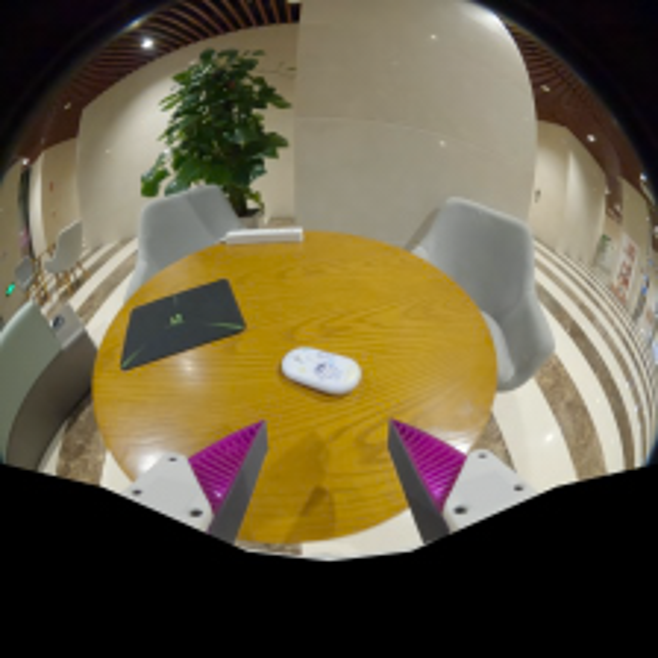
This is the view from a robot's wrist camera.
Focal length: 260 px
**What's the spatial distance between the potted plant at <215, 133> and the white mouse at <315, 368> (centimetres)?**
Straight-line distance, the potted plant at <215, 133> to the white mouse at <315, 368>: 165.3 cm.

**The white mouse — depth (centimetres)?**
The distance between the lens and the white mouse is 32.8 cm.

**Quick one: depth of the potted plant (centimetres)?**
The image puts the potted plant at a depth of 112.8 cm.

